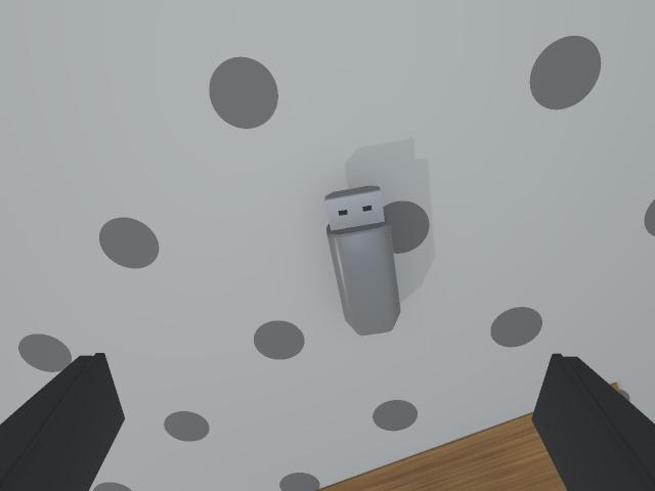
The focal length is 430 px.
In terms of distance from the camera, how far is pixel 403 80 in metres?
0.10

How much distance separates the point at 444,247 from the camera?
12.3 cm

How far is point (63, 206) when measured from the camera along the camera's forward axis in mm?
115

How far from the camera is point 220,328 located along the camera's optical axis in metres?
0.14

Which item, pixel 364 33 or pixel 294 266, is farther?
pixel 294 266

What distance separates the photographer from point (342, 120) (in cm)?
10.6

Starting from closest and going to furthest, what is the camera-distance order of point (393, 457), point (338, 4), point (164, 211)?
point (338, 4) → point (164, 211) → point (393, 457)

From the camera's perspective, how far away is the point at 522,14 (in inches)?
3.76

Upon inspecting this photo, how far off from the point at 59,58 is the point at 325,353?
107 millimetres

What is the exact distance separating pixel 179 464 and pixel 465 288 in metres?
0.13

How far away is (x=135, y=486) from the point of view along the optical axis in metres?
0.17

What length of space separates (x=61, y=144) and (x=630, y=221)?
15.2cm

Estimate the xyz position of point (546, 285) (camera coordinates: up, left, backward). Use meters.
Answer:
(-0.012, -0.066, -0.130)

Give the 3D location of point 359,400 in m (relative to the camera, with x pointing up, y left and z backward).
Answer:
(-0.054, -0.011, -0.152)

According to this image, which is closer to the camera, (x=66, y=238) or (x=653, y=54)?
(x=653, y=54)

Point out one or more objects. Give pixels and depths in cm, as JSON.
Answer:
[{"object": "plug", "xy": [363, 259], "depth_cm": 11.3}]

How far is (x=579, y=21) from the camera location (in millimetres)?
96

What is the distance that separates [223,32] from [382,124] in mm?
42
